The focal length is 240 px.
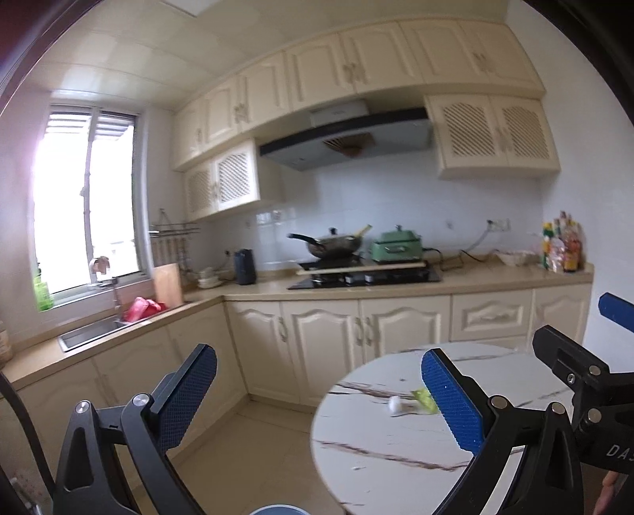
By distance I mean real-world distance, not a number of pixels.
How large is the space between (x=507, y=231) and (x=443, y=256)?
49.7 centimetres

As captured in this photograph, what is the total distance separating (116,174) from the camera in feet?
4.226

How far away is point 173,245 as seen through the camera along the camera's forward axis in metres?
1.674

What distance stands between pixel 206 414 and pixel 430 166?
2052 millimetres

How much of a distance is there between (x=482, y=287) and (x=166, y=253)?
195.6 cm

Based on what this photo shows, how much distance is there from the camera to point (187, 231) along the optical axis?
1.798m

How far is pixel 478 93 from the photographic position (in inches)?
35.80

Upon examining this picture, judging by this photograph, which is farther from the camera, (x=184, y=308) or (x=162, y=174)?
(x=162, y=174)

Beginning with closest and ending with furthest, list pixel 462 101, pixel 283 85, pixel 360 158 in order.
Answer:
pixel 462 101 → pixel 283 85 → pixel 360 158

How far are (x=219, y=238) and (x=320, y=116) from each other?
133.7cm

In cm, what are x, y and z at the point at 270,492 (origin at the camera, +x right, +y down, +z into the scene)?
(-19.9, 92.8, 79.2)

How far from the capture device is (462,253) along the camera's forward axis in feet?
4.488

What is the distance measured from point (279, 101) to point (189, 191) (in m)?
1.026

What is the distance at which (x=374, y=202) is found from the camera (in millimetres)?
1571

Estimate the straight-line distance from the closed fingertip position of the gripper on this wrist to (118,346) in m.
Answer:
1.087

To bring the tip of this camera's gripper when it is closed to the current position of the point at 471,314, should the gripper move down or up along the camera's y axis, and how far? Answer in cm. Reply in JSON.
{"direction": "down", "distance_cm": 12.3}

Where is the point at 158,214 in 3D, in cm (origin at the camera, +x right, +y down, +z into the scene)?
(-115.7, -47.1, 154.8)

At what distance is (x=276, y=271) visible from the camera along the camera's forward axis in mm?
1860

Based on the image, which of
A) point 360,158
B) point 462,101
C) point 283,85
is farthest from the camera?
point 360,158

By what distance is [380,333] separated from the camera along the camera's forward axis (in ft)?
3.803

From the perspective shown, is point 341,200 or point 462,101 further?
point 341,200

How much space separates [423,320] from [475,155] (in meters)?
0.912

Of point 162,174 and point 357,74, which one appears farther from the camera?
point 162,174

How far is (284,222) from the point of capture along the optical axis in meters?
1.824

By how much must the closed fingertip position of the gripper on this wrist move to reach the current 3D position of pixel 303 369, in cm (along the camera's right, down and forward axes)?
(-7.3, 48.1, 124.1)

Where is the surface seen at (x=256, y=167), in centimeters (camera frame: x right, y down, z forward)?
(-39.5, -73.6, 151.5)

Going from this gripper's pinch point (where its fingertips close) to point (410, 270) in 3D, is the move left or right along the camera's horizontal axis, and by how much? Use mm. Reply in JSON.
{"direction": "right", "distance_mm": 456}
